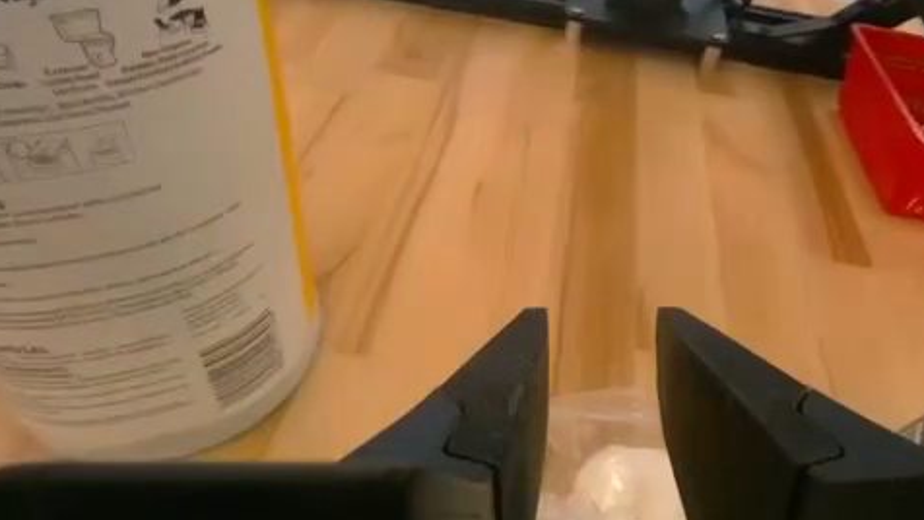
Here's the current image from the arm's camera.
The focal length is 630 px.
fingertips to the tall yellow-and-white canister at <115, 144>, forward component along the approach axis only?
3.6 cm

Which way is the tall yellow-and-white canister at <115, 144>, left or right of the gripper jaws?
left

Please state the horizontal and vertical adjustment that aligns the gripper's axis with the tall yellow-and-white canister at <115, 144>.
10.5 cm left, 2.6 cm up

